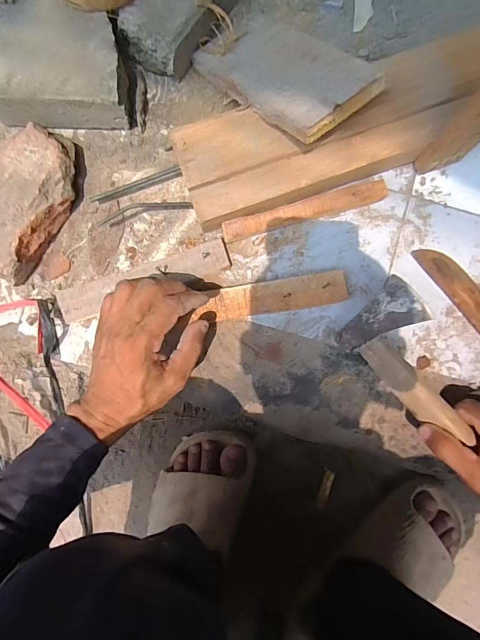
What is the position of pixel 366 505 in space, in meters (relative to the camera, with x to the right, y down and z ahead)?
(0.190, 0.279, 0.568)

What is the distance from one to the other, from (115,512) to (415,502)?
0.43 m

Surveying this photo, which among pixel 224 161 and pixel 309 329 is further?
pixel 309 329

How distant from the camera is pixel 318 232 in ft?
1.49

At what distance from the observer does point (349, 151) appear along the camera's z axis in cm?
41.1

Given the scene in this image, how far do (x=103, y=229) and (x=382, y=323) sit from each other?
0.33 m

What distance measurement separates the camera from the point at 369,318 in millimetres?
413

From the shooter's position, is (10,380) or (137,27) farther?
(10,380)

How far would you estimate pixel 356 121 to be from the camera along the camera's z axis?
0.41 m

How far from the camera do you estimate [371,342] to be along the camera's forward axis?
16.47 inches

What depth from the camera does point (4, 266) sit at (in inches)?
15.87

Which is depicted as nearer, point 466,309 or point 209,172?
point 209,172

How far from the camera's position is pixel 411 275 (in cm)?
45.3

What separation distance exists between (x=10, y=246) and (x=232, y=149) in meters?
0.25

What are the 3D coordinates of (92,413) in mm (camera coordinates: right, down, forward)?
(-133, 84, 342)

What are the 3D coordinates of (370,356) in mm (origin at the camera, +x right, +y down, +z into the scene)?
(145, 40, 421)

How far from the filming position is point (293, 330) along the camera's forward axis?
451mm

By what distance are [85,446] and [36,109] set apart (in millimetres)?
358

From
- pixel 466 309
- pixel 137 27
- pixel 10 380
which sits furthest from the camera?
pixel 10 380

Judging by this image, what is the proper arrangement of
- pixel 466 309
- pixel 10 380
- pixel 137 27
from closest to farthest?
pixel 137 27
pixel 466 309
pixel 10 380

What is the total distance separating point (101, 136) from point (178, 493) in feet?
1.49

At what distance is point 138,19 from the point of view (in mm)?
399

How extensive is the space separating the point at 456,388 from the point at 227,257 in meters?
0.32
